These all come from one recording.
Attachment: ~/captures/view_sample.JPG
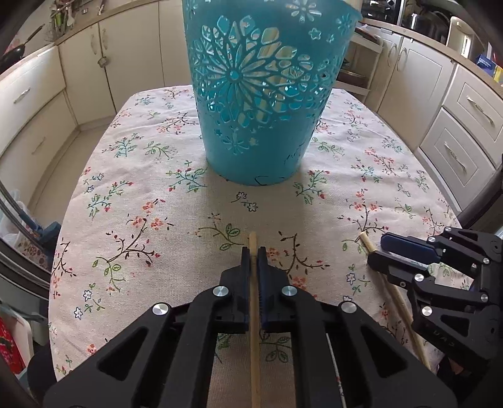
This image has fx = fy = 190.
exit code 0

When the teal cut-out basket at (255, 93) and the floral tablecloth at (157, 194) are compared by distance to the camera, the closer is the teal cut-out basket.
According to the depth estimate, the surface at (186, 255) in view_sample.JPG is 13cm from the camera.
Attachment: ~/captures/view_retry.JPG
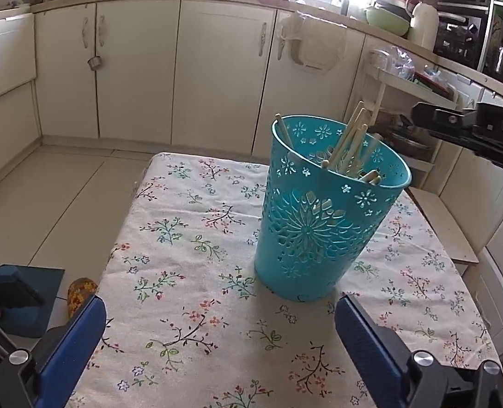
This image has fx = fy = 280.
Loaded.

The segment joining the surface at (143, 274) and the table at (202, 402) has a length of 14cm.
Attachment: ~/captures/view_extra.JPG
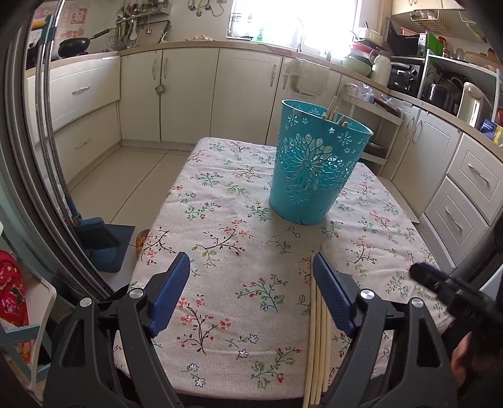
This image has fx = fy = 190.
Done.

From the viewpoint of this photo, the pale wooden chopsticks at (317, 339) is 15cm away.
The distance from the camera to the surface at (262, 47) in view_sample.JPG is 7cm.
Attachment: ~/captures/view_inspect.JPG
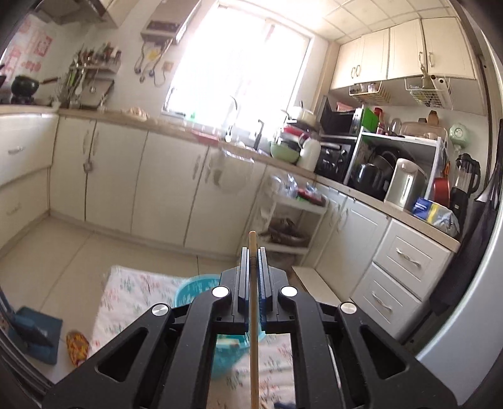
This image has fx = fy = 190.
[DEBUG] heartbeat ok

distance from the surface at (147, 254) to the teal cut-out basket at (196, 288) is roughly 101cm
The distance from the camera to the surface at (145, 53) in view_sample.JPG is 68cm.
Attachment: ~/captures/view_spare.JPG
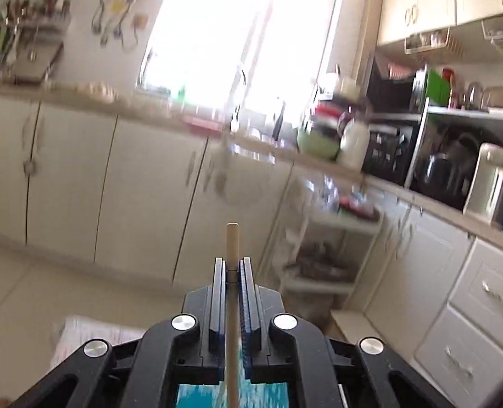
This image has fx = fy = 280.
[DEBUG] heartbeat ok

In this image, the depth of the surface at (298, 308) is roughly 113cm.
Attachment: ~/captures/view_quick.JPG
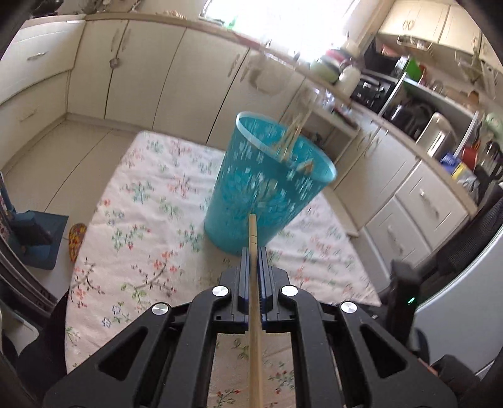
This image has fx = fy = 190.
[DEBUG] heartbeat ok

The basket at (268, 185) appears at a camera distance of 18cm.
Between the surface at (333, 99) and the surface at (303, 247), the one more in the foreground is the surface at (303, 247).
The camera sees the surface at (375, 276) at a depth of 70cm.
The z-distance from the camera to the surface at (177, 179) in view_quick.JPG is 31cm.
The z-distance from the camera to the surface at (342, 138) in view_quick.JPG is 107cm.
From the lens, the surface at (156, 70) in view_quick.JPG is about 78cm away.
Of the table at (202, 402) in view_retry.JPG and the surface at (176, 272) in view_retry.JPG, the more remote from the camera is the surface at (176, 272) in view_retry.JPG.
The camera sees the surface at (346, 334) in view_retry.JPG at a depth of 10cm.
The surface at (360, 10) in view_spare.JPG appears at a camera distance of 154cm.
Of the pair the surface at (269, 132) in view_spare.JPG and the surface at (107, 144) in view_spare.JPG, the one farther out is the surface at (269, 132) in view_spare.JPG.
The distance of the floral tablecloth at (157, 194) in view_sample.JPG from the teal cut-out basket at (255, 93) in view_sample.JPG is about 12cm.
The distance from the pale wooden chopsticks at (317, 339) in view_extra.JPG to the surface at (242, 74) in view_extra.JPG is 119cm.
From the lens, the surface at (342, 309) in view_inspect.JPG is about 7cm away.
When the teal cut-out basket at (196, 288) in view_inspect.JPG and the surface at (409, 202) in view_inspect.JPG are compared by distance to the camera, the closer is the teal cut-out basket at (196, 288) in view_inspect.JPG.
